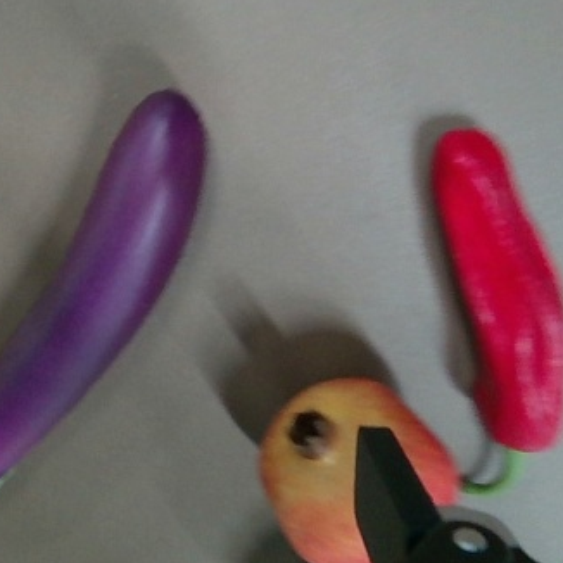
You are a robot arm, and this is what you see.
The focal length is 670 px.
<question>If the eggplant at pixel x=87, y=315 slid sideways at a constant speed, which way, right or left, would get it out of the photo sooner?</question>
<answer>left</answer>
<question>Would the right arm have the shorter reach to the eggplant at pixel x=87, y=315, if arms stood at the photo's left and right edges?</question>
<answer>no</answer>
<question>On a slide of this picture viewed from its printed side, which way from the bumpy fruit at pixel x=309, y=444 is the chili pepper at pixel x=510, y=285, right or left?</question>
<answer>right</answer>
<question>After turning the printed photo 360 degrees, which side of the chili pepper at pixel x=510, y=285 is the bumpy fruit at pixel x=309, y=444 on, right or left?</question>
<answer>left</answer>
